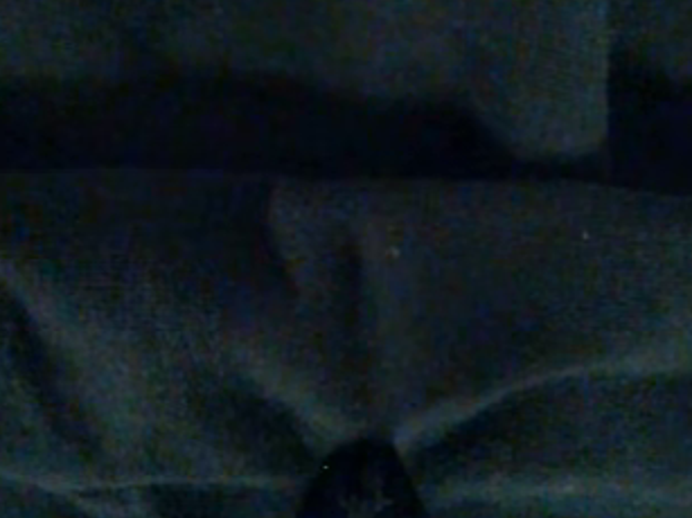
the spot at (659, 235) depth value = 87 mm
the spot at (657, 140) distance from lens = 90 mm
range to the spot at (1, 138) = 88 mm
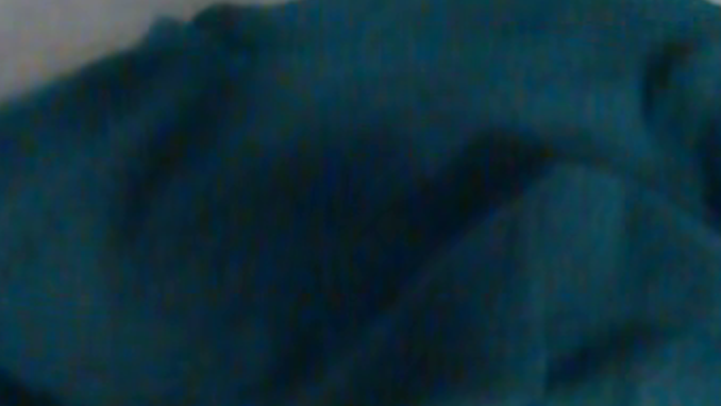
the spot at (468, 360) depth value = 156 mm
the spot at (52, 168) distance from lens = 212 mm
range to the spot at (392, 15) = 210 mm
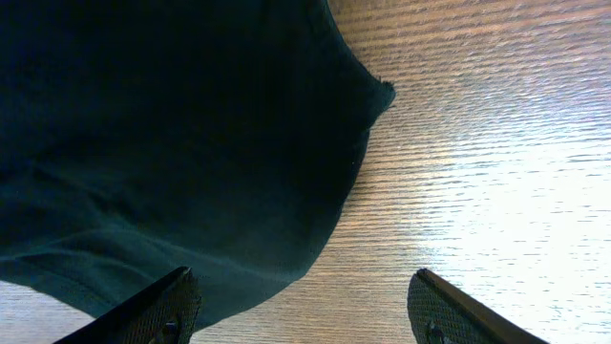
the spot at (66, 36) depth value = 114 mm
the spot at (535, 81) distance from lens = 99 mm
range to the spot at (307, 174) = 118 mm
